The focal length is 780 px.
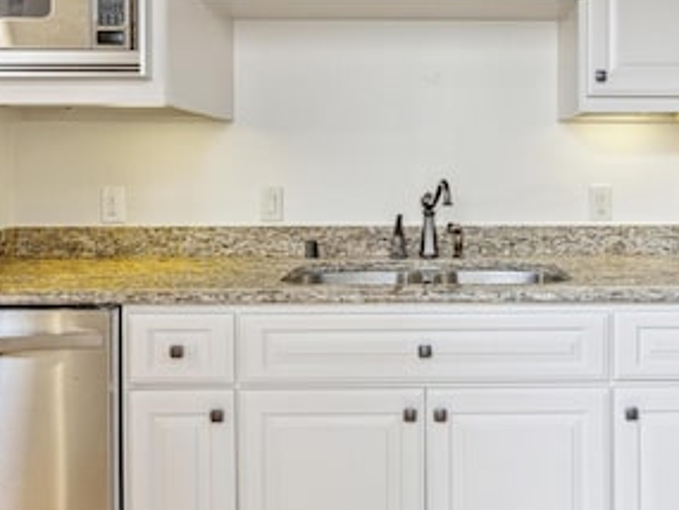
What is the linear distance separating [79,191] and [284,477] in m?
1.29

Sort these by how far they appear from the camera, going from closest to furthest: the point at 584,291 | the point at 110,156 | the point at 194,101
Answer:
the point at 584,291
the point at 194,101
the point at 110,156

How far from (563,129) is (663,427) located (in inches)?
42.5

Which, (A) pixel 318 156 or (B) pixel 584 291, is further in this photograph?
(A) pixel 318 156

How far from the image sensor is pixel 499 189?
262 cm

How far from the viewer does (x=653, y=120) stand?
2495 millimetres

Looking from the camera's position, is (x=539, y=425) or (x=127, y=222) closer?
(x=539, y=425)

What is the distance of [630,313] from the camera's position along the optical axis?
6.27ft

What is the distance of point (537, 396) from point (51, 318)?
3.94 ft

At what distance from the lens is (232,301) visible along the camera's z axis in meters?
2.01

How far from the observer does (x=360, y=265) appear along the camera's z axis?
8.42 ft

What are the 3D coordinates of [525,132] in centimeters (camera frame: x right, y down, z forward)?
(63, -42, 258)

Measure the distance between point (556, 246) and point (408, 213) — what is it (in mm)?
514

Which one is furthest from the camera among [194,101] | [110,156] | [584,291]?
[110,156]

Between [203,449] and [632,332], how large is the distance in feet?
3.64

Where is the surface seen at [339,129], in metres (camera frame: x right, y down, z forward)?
(0.01, -0.43, 2.65)

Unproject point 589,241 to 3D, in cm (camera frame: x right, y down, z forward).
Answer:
(85, -4, 257)

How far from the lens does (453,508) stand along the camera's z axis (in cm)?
200

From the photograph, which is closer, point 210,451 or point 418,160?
point 210,451

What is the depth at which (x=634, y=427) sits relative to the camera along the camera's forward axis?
1.92 meters

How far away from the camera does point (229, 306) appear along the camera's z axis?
201cm

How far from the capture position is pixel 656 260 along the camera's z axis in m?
2.44

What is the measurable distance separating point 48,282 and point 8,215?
0.77 metres
